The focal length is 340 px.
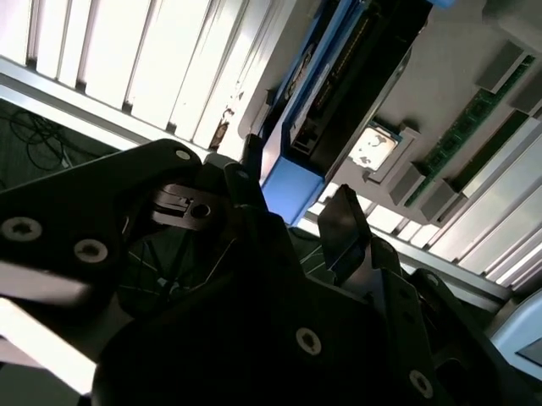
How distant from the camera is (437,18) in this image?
0.763ft

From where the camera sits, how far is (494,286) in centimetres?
37.3

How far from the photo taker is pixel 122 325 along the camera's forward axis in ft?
0.215

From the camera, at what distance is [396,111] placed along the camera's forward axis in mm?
267

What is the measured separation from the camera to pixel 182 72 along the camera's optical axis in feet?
0.881

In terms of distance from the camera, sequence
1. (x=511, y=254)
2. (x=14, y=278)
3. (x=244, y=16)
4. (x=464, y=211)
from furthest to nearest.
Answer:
(x=511, y=254) > (x=464, y=211) > (x=244, y=16) > (x=14, y=278)

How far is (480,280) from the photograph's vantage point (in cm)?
36.9

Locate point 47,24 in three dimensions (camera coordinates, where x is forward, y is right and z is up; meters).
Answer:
(0.253, -0.170, 0.136)

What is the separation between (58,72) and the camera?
0.890ft

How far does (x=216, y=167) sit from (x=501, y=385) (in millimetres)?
101

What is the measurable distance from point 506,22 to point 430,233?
0.836 feet

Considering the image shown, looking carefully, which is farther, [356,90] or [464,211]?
[464,211]

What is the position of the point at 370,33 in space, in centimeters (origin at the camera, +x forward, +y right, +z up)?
(11.1, 3.4, 5.6)

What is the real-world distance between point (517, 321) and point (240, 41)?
0.393 metres

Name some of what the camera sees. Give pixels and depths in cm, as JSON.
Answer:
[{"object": "disk", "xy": [334, 79], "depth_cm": 12.0}]

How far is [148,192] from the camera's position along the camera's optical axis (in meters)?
0.090

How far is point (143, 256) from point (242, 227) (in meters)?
1.462

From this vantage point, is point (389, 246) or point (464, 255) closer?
point (389, 246)
